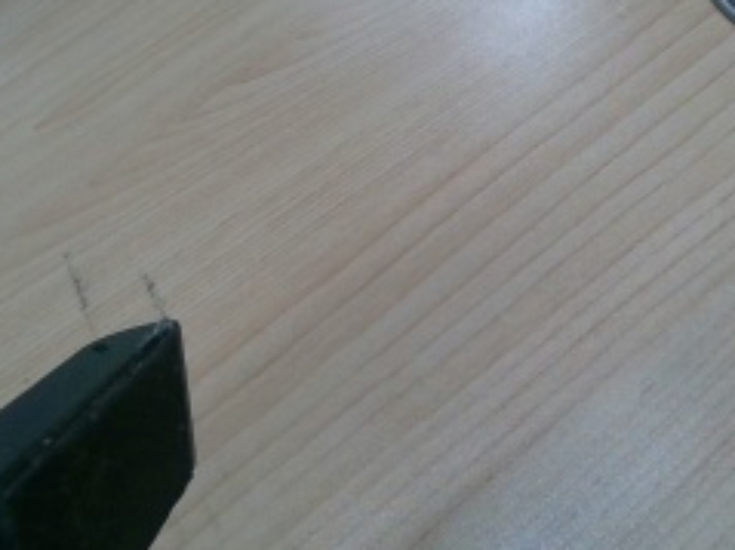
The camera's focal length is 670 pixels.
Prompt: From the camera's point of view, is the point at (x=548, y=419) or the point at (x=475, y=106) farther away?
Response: point at (x=475, y=106)

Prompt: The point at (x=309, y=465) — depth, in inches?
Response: 6.5

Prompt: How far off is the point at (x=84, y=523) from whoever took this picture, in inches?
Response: 2.9

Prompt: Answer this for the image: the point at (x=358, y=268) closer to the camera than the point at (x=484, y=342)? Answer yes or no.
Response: No.

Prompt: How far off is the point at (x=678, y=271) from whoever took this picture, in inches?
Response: 6.3

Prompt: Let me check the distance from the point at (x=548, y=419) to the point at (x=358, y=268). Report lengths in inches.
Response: 2.8

